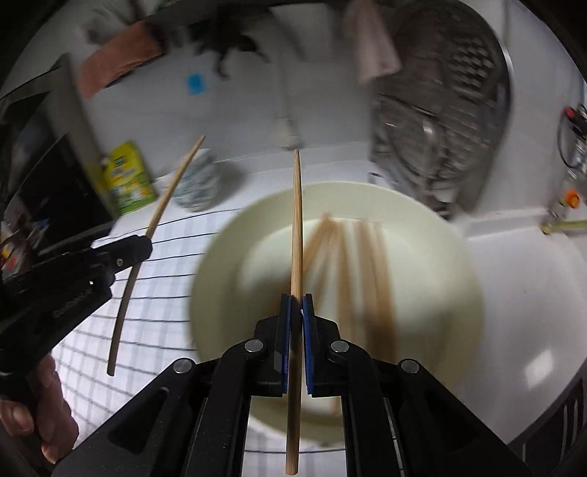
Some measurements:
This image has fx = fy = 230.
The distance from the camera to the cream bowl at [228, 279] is 10.7 inches.
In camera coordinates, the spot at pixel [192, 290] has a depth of 8.1 inches.
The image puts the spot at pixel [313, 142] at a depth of 18.1 inches.
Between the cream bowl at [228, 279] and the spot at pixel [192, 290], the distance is 2.8 inches.
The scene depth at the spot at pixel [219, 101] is 14.7 inches.
